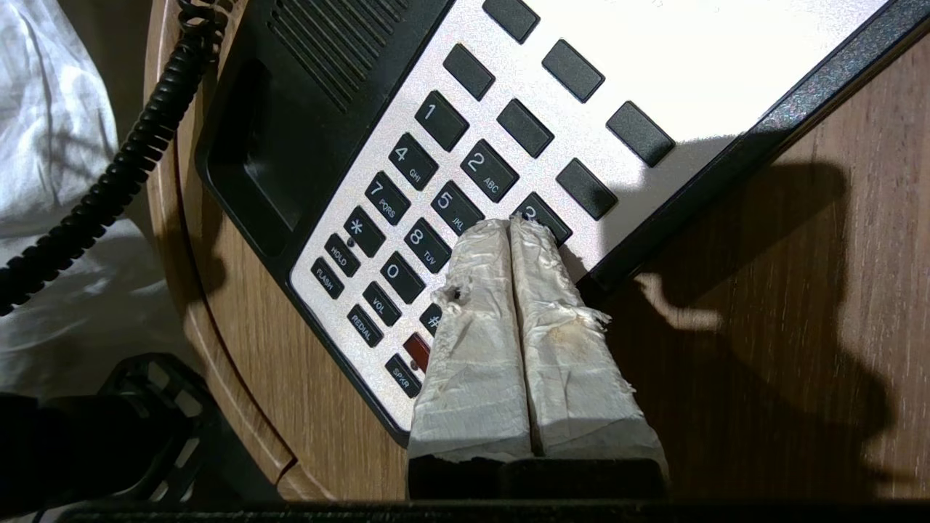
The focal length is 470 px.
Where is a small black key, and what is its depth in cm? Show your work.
Pixel: (579, 182)
Opposite edges: (565, 168), (607, 210)
Apparent span = √((607 − 565)² + (210 − 168)²) = 59 px
Actual span ≈ 1.6 cm
Depth = focal length × actual span / apparent span = 470 × 1.6 / 59 = 12.7 cm
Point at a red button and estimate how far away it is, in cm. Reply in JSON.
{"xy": [415, 346], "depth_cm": 16.6}
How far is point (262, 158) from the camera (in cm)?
20.0
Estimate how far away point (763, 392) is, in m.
0.145
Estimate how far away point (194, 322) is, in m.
0.264
